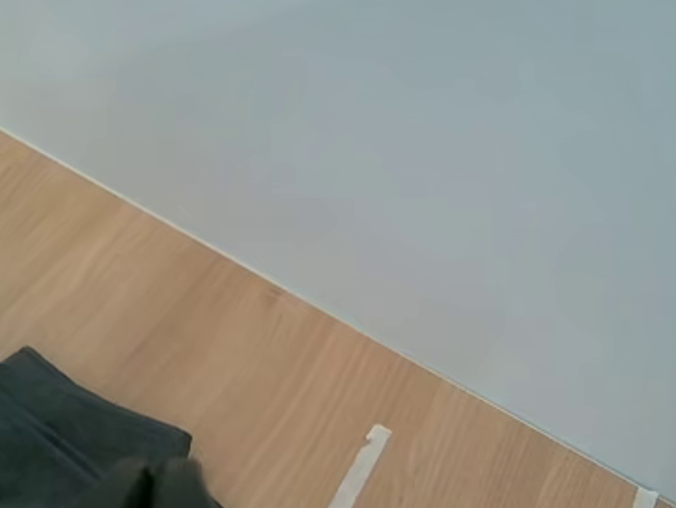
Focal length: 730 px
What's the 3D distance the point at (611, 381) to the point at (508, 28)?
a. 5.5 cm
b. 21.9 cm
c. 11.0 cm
b
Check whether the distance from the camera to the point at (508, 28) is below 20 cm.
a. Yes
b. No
b
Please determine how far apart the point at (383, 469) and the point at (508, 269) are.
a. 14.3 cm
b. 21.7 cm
a
